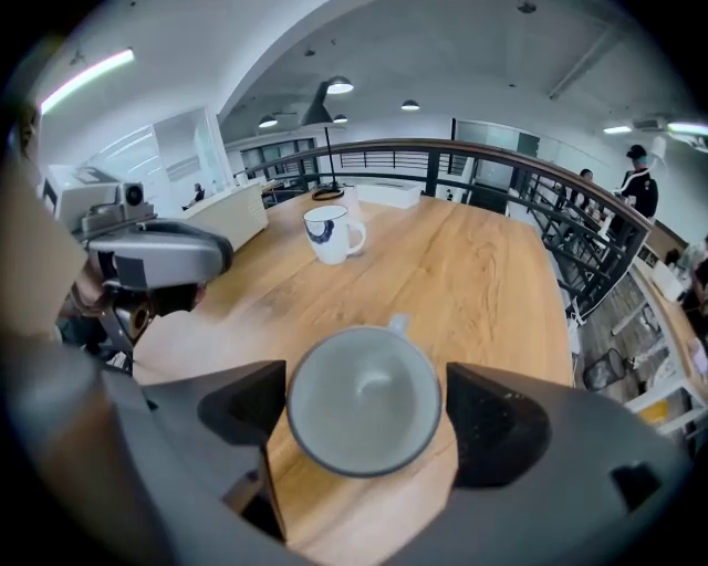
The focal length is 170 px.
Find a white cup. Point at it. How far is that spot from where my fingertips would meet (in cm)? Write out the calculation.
Where the fingertips would meet: at (351, 359), depth: about 10.7 cm
White cup: at (328, 224), depth: about 24.3 cm
Ahead = object depth - fingertip depth = 24.3 - 10.7 = 13.6 cm
Right of the fingertips: about -4.4 cm
Down from the fingertips: about -13.8 cm
Distance = sqrt(ahead^2 + right^2 + down^2) = sqrt(13.6^2 + (-4.4)^2 + (-13.8)^2) = 19.9 cm
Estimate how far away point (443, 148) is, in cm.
68.7
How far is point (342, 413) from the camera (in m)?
0.07
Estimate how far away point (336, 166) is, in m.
6.51
